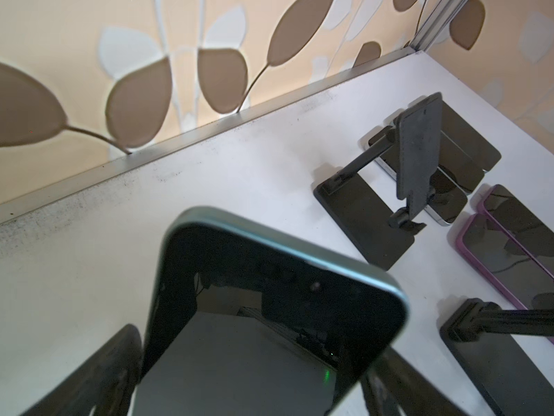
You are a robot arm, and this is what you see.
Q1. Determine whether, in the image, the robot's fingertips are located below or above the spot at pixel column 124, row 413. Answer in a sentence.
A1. The robot's fingertips appear above the spot at pixel column 124, row 413 in the image.

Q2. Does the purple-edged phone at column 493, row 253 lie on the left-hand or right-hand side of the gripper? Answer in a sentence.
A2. The side of the gripper that the purple-edged phone at column 493, row 253 is on is the right.

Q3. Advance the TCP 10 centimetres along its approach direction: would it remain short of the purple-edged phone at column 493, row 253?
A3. Yes.

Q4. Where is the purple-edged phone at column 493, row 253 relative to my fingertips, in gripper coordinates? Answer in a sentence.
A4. In the end effector's own frame, reaching the purple-edged phone at column 493, row 253 takes a move of 30.3 centimetres right, 8.7 centimetres down and 16.5 centimetres forward.

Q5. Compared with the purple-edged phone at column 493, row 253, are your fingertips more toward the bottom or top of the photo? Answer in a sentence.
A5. The fingertips are nearer the bottom of the photo than the purple-edged phone at column 493, row 253.

